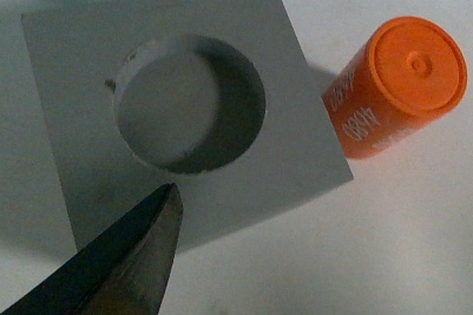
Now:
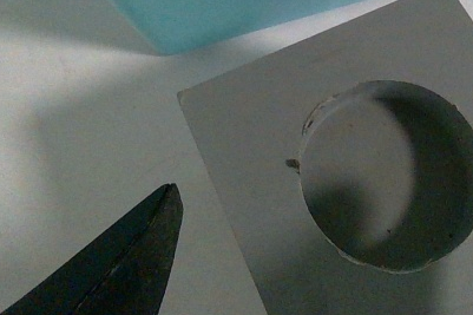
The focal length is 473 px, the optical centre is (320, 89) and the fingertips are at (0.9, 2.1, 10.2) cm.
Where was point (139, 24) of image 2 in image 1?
out of view
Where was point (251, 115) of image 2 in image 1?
[83, 41]
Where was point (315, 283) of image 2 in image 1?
[107, 175]
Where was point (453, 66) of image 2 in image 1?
[258, 35]
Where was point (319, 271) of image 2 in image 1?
[112, 167]
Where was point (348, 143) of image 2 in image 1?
[166, 82]
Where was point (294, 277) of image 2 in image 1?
[90, 168]
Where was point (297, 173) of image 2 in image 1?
[112, 92]
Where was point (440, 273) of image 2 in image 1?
[212, 180]
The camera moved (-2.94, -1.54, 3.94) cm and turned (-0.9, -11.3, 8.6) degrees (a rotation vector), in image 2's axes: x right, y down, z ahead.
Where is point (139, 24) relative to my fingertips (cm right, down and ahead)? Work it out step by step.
In image 1: out of view, so can't triangulate
Depth by eye ≈ 18.3 cm
Right of the camera = (x - centre x) * depth / focal length = (139 - 320) * 18.3 / 473 = -7.0 cm
Down from the camera = (y - centre y) * depth / focal length = (24 - 89) * 18.3 / 473 = -2.5 cm
From the fingertips = (right, down, depth) - fingertips = (-7.0, -2.5, 18.3) - (0.9, 2.1, 10.2) = (-7.9, -4.6, 8.1) cm
Would the fingertips close on that exact spot? no
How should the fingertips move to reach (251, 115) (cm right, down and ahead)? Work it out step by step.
In image 1: (83, 41)
Lens distortion: small
With the camera's turn undone = (83, 41) rotated by (0.9, 11.3, -8.6) degrees = (185, 64)
Parallax in x = 185 - 251 = -66 px
Pixels from centre = 185 - 320 = -135 px
Depth = (focal length * move right - pixels from centre * move ahead) / parallax = (473 * (-2.94) - (-135) * 3.94) / (-66) = (-1390.62 - (-531.9)) / (-66) = -858.72 / (-66) = 13.0 cm
Right of the camera = (x - centre x) * depth / focal length = (251 - 320) * 13.0 / 473 = -1.9 cm
Down from the camera = (y - centre y) * depth / focal length = (115 - 89) * 13.0 / 473 = 0.7 cm
From the fingertips = (right, down, depth) - fingertips = (-1.9, 0.7, 13.0) - (0.9, 2.1, 10.2) = (-2.8, -1.4, 2.8) cm
Would the fingertips close on that exact spot? no
